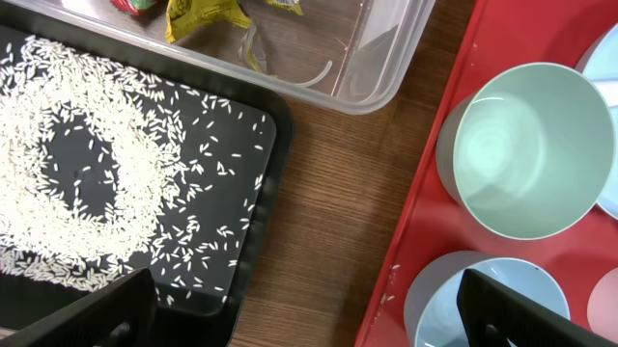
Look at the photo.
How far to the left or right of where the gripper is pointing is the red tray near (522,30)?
Roughly 16.9 cm to the right.

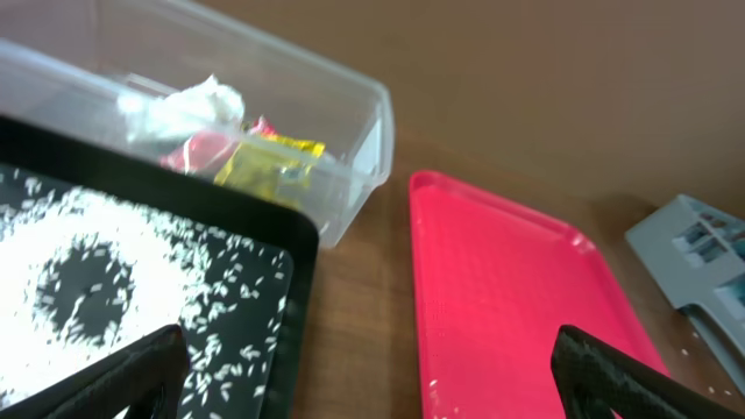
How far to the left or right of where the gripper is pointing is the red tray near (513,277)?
Roughly 15.9 cm to the right.

